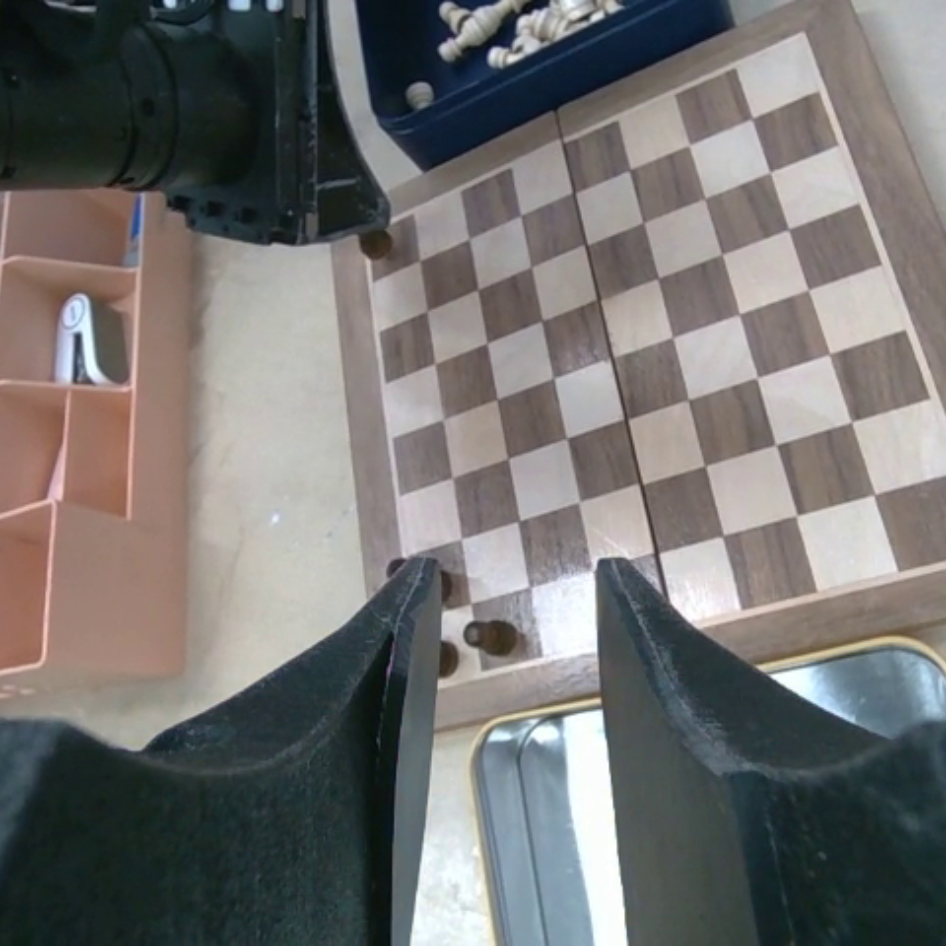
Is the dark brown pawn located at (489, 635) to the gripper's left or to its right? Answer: left
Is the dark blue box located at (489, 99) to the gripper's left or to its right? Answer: left
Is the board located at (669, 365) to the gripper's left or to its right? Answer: right
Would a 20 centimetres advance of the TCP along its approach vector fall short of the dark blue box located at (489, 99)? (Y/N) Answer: Y
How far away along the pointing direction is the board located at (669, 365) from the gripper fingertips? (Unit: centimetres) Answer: 19.3 centimetres
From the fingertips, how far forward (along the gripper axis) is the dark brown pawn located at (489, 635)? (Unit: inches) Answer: 3.7 inches
